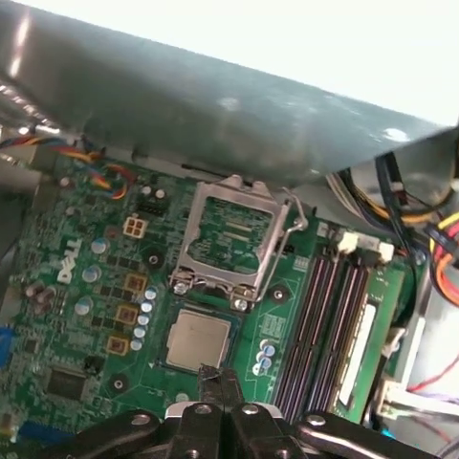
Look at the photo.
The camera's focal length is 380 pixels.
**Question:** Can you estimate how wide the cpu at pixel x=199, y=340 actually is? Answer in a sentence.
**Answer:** The cpu at pixel x=199, y=340 measures 3.4 centimetres across.

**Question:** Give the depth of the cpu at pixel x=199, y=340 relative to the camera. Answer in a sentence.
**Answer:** The range from the camera to the cpu at pixel x=199, y=340 is 21.4 centimetres.

